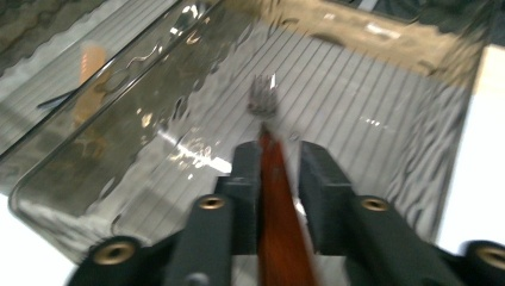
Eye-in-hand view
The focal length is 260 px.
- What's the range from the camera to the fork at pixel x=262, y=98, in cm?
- ~22.0 cm
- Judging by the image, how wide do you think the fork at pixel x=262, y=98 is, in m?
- ~0.023 m
